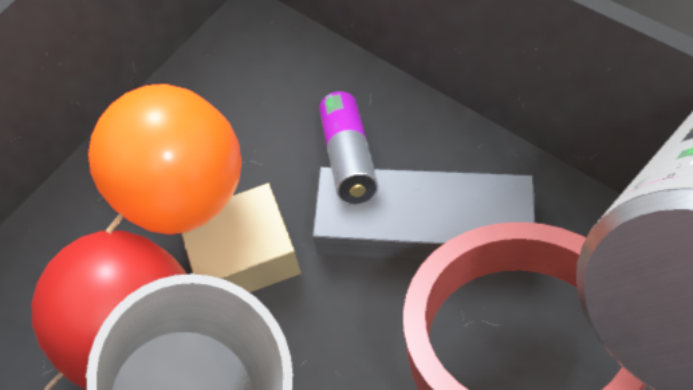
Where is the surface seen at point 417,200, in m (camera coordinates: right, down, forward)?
(0.035, 0.002, 0.404)

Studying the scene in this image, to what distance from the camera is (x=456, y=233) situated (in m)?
0.394

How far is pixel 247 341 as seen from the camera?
30.6 cm

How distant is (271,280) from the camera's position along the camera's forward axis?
0.409 metres

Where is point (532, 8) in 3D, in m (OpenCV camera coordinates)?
(0.080, -0.081, 0.356)

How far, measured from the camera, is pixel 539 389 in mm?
384

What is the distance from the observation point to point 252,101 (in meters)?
0.466

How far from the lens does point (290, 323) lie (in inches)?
15.90

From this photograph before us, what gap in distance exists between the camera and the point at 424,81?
0.462m

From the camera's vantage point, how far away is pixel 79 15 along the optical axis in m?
0.401

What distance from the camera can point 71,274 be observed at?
339mm

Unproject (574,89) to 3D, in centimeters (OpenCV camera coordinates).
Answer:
(10.4, -4.9, 38.2)
